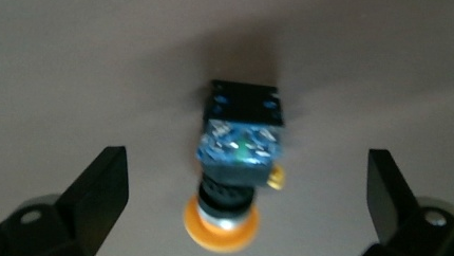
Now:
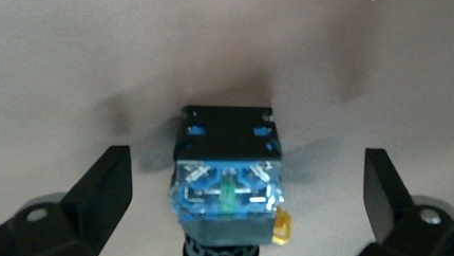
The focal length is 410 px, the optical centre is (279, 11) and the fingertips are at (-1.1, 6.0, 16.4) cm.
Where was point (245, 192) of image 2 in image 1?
[255, 147]
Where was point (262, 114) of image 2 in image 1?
[270, 92]
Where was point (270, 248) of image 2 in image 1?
[267, 191]
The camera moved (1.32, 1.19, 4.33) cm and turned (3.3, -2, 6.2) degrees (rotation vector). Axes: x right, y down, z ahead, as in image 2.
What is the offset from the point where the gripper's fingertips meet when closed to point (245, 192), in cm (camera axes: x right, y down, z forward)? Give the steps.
Same point in image 1: (255, 147)
Lens distortion: small
Without the rotation = (255, 147) rotated by (-3.3, 2, -6.2) degrees = (285, 175)
Disparity in x = 285 − 245 = 40 px
Pixels from centre = 285 − 279 = 6 px
Depth = (focal length × move right − pixels from centre × move ahead) ÷ disparity = (410 × 1.32 − 6 × 4.33) ÷ 40 = (541.2 − 25.98) ÷ 40 = 515.22 ÷ 40 = 12.9 cm
Right of the camera = (x − centre x) × depth ÷ focal length = (245 − 279) × 12.9 ÷ 410 = -1.1 cm
Down from the camera = (y − centre y) × depth ÷ focal length = (192 − 11) × 12.9 ÷ 410 = 5.7 cm
Offset = (right, down, depth) − fingertips = (-1.1, 5.7, 12.9) − (-1.1, 6.0, 16.4) = (0.0, -0.3, -3.5) cm
Between the fingers? maybe
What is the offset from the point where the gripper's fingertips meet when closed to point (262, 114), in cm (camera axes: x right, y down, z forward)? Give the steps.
Same point in image 1: (270, 92)
Lens distortion: small
Without the rotation = (270, 92) rotated by (-3.3, 2, -6.2) degrees = (294, 117)
Disparity in x = 294 − 262 = 32 px
Pixels from centre = 294 − 279 = 15 px
Depth = (focal length × move right − pixels from centre × move ahead) ÷ disparity = (410 × 1.32 − 15 × 4.33) ÷ 32 = (541.2 − 64.95) ÷ 32 = 476.25 ÷ 32 = 14.9 cm
Right of the camera = (x − centre x) × depth ÷ focal length = (262 − 279) × 14.9 ÷ 410 = -0.6 cm
Down from the camera = (y − centre y) × depth ÷ focal length = (114 − 11) × 14.9 ÷ 410 = 3.7 cm
Offset = (right, down, depth) − fingertips = (-0.6, 3.7, 14.9) − (-1.1, 6.0, 16.4) = (0.5, -2.3, -1.5) cm
Between the fingers? no
